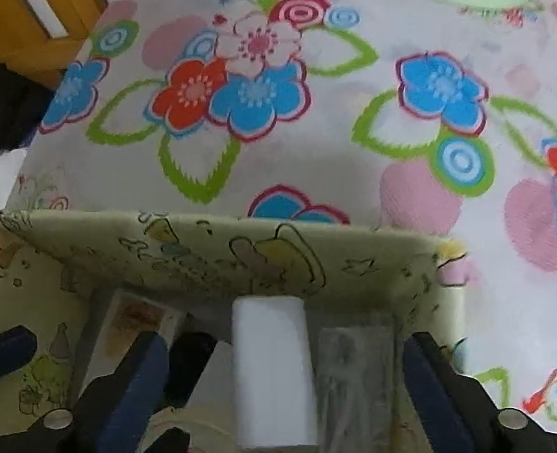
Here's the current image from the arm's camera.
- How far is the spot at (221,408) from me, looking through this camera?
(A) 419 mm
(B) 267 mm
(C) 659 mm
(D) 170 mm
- (D) 170 mm
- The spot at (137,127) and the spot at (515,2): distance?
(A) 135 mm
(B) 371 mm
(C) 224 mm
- (B) 371 mm
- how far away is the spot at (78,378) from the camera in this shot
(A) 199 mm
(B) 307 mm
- (A) 199 mm
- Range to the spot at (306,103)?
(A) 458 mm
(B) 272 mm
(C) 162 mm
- (B) 272 mm
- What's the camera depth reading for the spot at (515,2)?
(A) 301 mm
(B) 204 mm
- (A) 301 mm
